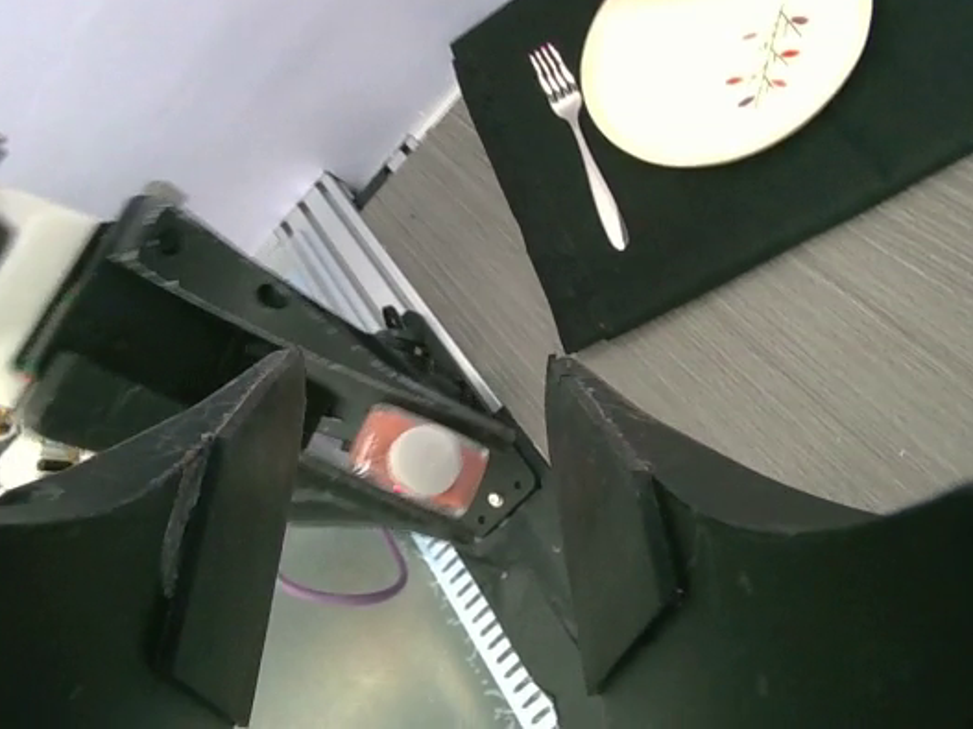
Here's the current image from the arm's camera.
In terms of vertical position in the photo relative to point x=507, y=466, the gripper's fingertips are further up.
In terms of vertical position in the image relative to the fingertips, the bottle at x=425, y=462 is further down.
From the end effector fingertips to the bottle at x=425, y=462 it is 0.053m.
